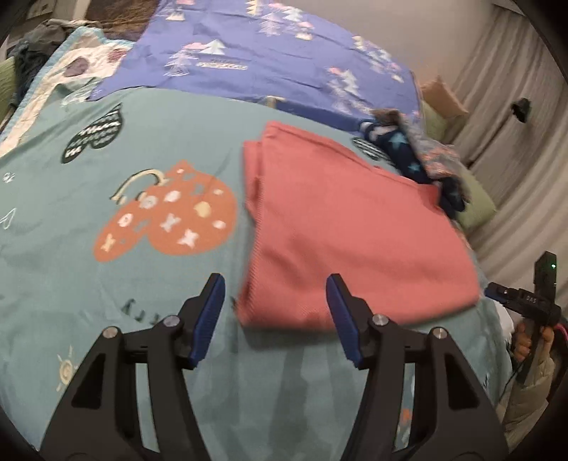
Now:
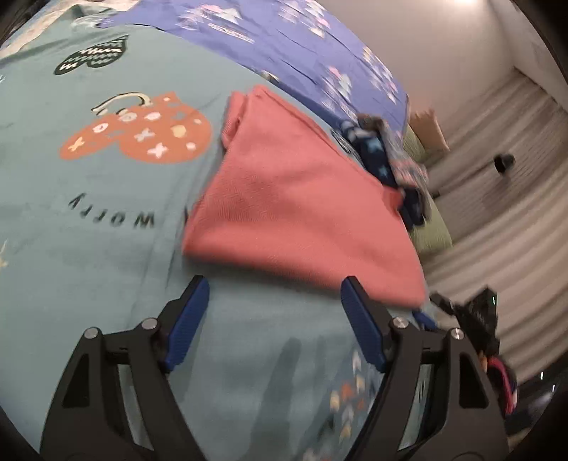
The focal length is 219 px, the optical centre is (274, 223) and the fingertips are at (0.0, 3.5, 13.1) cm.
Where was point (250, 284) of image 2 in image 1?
[313, 348]
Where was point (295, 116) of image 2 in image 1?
[315, 142]
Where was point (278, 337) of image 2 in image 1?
[338, 391]
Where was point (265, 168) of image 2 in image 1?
[299, 221]
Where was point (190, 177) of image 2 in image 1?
[227, 263]
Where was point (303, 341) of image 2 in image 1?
[359, 387]
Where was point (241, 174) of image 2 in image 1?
[277, 241]
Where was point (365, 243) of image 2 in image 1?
[413, 259]
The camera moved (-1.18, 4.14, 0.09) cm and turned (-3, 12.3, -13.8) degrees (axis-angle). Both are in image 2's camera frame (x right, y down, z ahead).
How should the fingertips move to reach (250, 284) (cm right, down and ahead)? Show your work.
Match in image 1: (313, 348)
Lens distortion: too large to triangulate
Estimated depth: about 12.9 cm
Right of the camera = (x - centre x) * depth / focal length = (250 - 274) * 12.9 / 219 = -1.4 cm
Down from the camera = (y - centre y) * depth / focal length = (284 - 223) * 12.9 / 219 = 3.6 cm
Offset = (right, down, depth) - fingertips = (-1.4, 3.6, 12.9) - (0.0, 3.5, 13.1) = (-1.4, 0.1, -0.2) cm
Is that point where the fingertips would close? yes
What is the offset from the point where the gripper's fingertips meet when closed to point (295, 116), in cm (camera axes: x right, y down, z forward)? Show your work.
Match in image 1: (315, 142)
Lens distortion: too large to triangulate
Estimated depth: about 28.9 cm
Right of the camera: about 3.1 cm
Down from the camera: about -15.6 cm
Offset = (right, down, depth) - fingertips = (3.1, -15.6, 28.9) - (0.0, 3.5, 13.1) = (3.1, -19.1, 15.8) cm
Is that point where the fingertips would close? no
